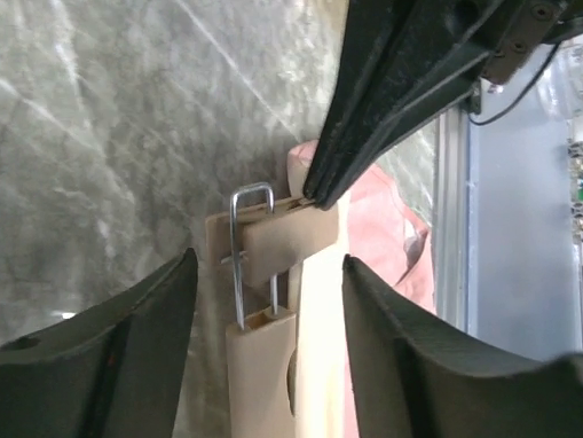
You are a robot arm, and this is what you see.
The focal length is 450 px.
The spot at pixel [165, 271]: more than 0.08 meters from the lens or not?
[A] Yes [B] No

A

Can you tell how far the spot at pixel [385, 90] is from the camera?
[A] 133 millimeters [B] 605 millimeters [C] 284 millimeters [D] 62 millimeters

A

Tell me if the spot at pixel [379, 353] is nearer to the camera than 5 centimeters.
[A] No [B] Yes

A

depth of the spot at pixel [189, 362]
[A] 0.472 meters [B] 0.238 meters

B

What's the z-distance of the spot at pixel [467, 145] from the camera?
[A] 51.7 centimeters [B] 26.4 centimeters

A

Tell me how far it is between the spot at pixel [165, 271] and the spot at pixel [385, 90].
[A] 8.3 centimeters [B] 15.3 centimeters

A

